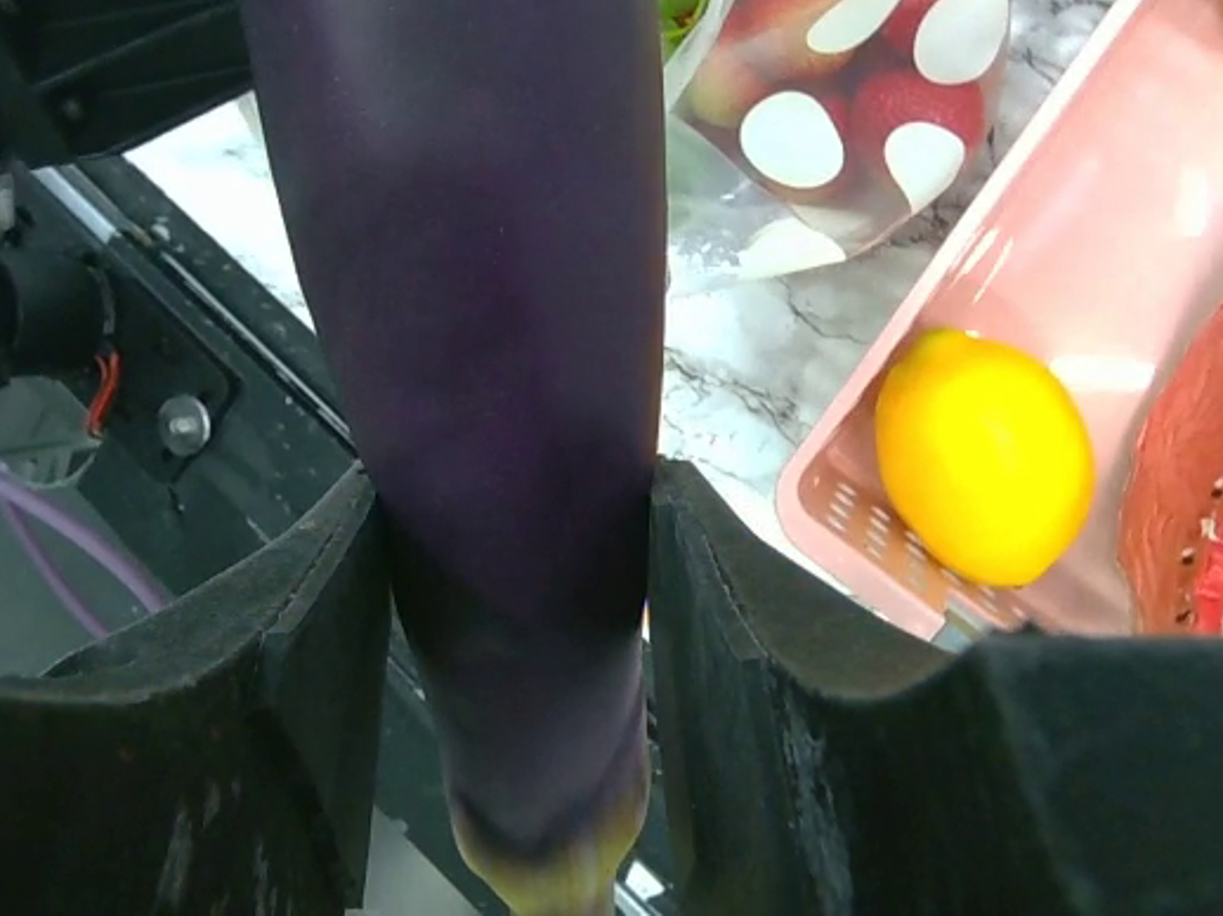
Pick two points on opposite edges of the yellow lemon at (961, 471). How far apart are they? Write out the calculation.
Actual span ≈ 6.5 cm
Edges: (905, 518), (1063, 387)
Span in the image = √((1063 - 905)² + (518 - 387)²) = 205 px
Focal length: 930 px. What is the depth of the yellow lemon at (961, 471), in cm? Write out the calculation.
Distance from the camera = focal length · actual span / span in the image = 930 · 6.5 / 205 = 29.5 cm
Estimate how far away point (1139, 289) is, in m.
0.327
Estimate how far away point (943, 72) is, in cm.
25.9
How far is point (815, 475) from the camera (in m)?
0.311
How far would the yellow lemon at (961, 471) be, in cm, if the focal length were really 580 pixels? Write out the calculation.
Distance from the camera = focal length · actual span / span in the image = 580 · 6.5 / 205 = 18.4 cm
